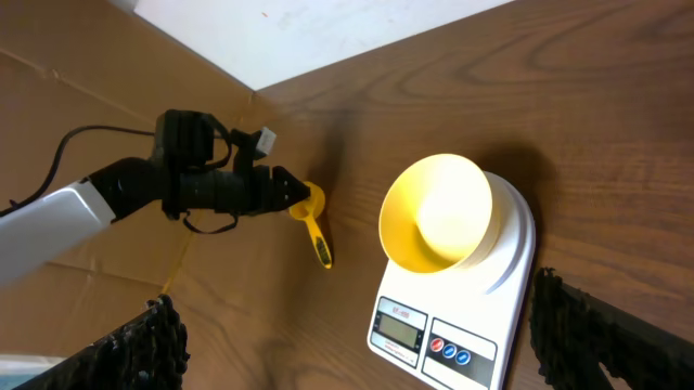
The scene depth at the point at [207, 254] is 84.1 centimetres.
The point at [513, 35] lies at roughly 44.6 centimetres from the camera.
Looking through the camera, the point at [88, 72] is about 79.7 centimetres away.
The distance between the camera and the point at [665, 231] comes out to 26.9 centimetres.
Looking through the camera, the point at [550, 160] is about 35.2 centimetres away.
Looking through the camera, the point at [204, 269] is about 81.9 centimetres away.
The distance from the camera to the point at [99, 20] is 80.2 centimetres.
